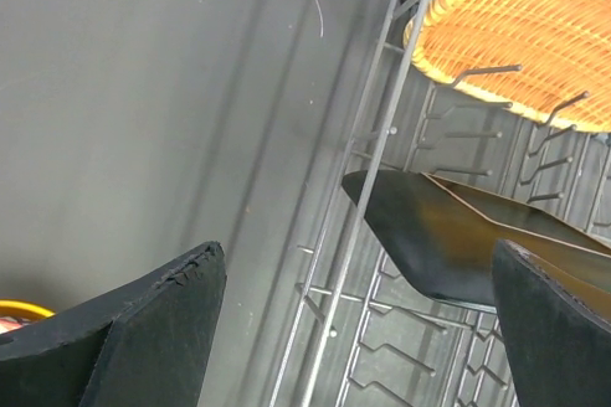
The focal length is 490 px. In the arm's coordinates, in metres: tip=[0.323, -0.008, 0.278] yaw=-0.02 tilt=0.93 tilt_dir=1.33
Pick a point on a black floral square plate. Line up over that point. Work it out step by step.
Black floral square plate: pixel (471, 246)
Going straight down, the gripper lands at: (269, 222)
Offset right in the image ≈ 0.067 m
Offset up in the image ≈ -0.004 m
Image right, in the arm's axes = (cos(yaw), sin(yaw)) = (cos(-0.02), sin(-0.02)) = (1.000, -0.020)
Image up, in the arm's axes = (-sin(yaw), cos(yaw)) = (0.020, 1.000)
Move = offset right · image right + offset up · image up = 0.067 · (1.000, -0.020) + (-0.004) · (0.020, 1.000) = (0.067, -0.005) m
Goal = tip + move = (0.323, -0.008) + (0.067, -0.005) = (0.390, -0.013) m
Distance to move = √(0.067² + (-0.005)²) = 0.067 m
Lined up to begin with (within 0.02 m)? 0.067 ≥ 0.02, so no
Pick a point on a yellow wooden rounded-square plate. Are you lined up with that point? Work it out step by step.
Yellow wooden rounded-square plate: pixel (595, 30)
Going straight down, the gripper lands at: (269, 222)
Offset right in the image ≈ 0.171 m
Offset up in the image ≈ 0.116 m
Image right, in the arm's axes = (cos(yaw), sin(yaw)) = (cos(-0.02), sin(-0.02)) = (1.000, -0.020)
Image up, in the arm's axes = (-sin(yaw), cos(yaw)) = (0.020, 1.000)
Move = offset right · image right + offset up · image up = 0.171 · (1.000, -0.020) + 0.116 · (0.020, 1.000) = (0.173, 0.113) m
Goal = tip + move = (0.323, -0.008) + (0.173, 0.113) = (0.496, 0.105) m
Distance to move = √(0.173² + 0.113²) = 0.207 m
Lined up (within 0.02 m)? 0.207 ≥ 0.02, so no
